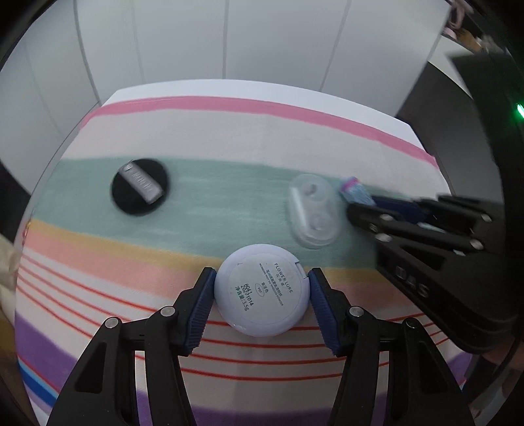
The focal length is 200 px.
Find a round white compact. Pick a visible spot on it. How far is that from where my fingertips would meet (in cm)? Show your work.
Where the fingertips would meet: pixel (260, 273), depth ~ 13.1 cm
Round white compact: pixel (261, 284), depth ~ 11.0 cm
Forward = object depth - fingertip depth = 11.0 - 13.1 = -2.1 cm
Right of the fingertips ~ 0.1 cm
Down from the fingertips ~ 0.1 cm
Total distance = sqrt(forward**2 + right**2 + down**2) = sqrt((-2.1)**2 + 0.1**2 + 0.1**2) = 2.1 cm
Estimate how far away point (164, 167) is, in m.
0.149
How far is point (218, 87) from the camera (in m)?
0.230
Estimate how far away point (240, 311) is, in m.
0.103
